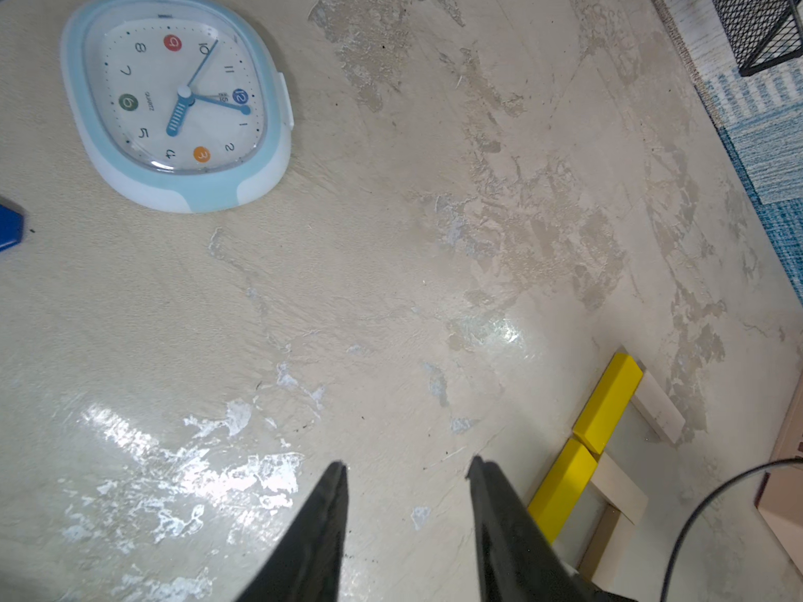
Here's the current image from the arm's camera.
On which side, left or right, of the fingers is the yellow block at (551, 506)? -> The yellow block at (551, 506) lies to the gripper's right.
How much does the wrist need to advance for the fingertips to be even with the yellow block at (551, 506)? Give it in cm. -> Projected onto the approach axis, the distance from the fingertips to the yellow block at (551, 506) comes to 12.8 cm.
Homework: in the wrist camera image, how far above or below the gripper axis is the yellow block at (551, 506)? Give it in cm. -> On the wrist cam picture, the yellow block at (551, 506) is away from where the fingers aim, vertically, by 21.3 cm down.
